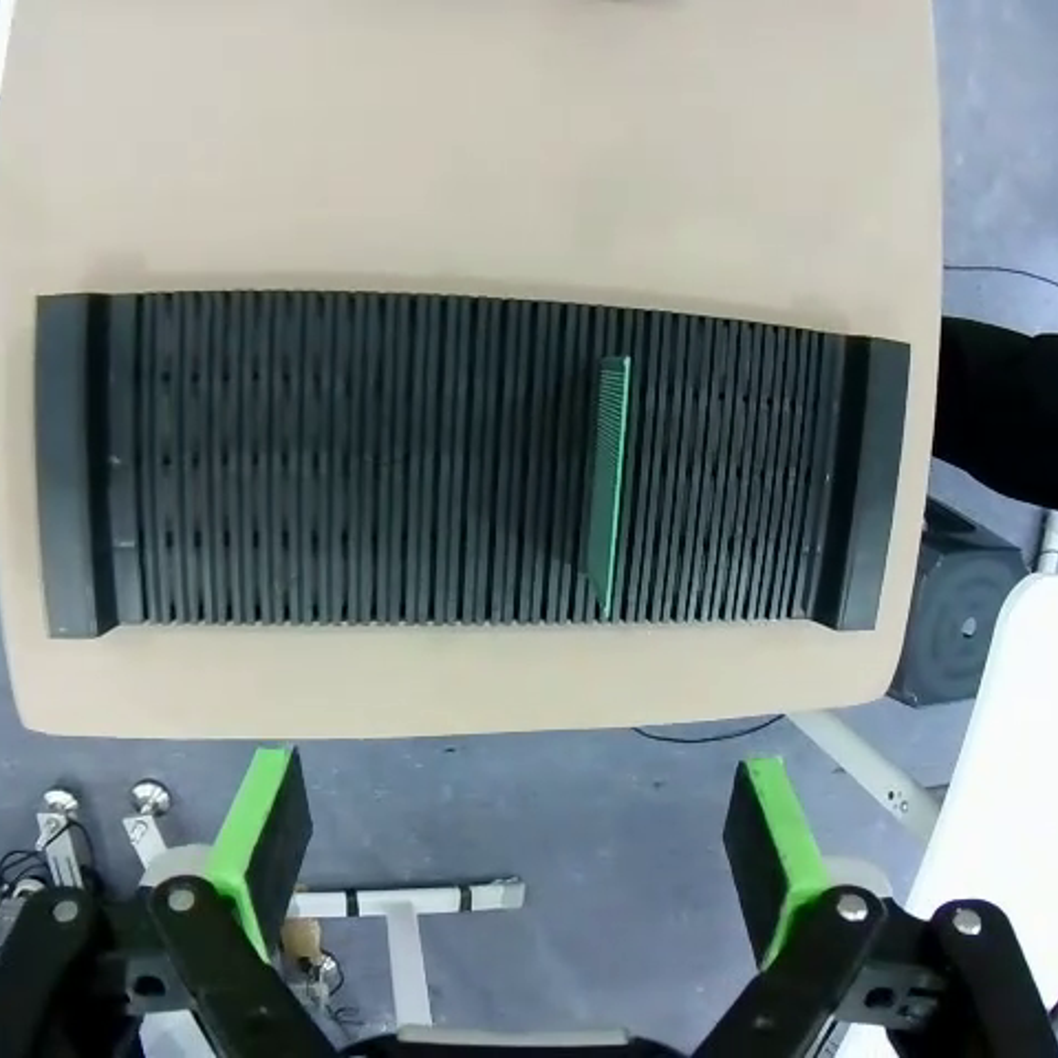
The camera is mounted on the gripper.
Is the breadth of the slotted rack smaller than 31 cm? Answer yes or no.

Yes.

